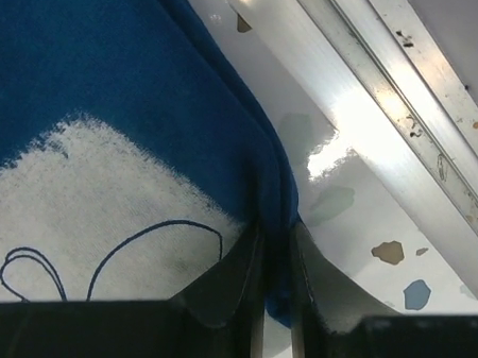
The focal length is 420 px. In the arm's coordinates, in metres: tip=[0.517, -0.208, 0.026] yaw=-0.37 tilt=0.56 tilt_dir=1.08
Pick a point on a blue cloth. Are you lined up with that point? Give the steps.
Blue cloth: pixel (63, 18)
Spot straight below the gripper: (276, 230)
Error right in the image ≈ -0.061 m
Error up in the image ≈ 0.070 m
Image right, in the arm's axes = (cos(yaw), sin(yaw)) = (cos(-0.37), sin(-0.37)) = (0.932, -0.362)
Image up, in the arm's axes = (-sin(yaw), cos(yaw)) = (0.362, 0.932)
Move = error right × image right + error up × image up = -0.061 × (0.932, -0.362) + 0.070 × (0.362, 0.932) = (-0.032, 0.087) m
Target = tip + move = (0.517, -0.208) + (-0.032, 0.087) = (0.485, -0.121) m
Length of the move = √((-0.032)² + 0.087²) = 0.093 m
Lined up (within 0.02 m)? 0.093 ≥ 0.02, so no
